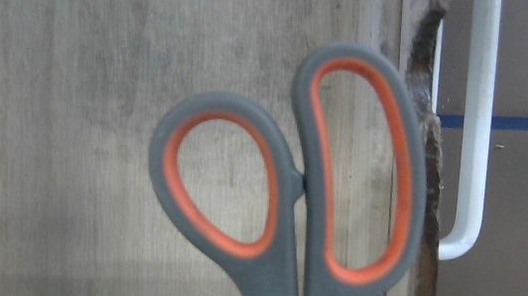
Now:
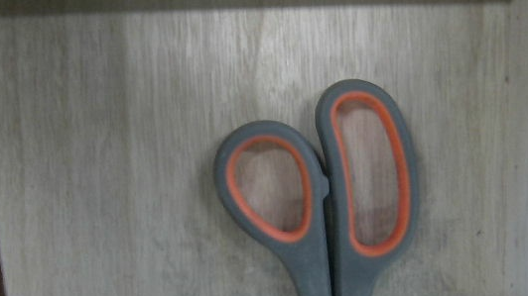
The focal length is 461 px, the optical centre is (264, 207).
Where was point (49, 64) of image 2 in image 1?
out of view
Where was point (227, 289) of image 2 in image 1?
[132, 32]
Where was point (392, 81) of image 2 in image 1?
out of view
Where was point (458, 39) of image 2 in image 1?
out of view
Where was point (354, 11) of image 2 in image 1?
out of view
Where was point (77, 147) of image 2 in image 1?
out of view
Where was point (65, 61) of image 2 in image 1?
out of view
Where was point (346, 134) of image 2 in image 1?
out of view
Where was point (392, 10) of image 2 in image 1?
out of view
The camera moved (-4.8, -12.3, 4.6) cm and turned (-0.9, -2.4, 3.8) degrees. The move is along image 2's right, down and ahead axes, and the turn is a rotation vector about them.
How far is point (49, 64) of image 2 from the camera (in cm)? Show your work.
In image 1: out of view, so can't triangulate
Depth ~ 17.7 cm
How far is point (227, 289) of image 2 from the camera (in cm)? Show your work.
In image 1: (132, 32)
Lens distortion: small
Without the rotation = (132, 32) rotated by (0.9, 2.4, -3.8) degrees = (141, 34)
Shift in y = 34 - 289 = -255 px
Pixels from centre = 34 - 207 = -173 px
Depth = (focal length * move down - pixels from centre * move ahead) / shift = (461 * (-12.3) - (-173) * 4.6) / (-255) = (-5670.3 - (-795.8)) / (-255) = -4874.5 / (-255) = 19.1 cm
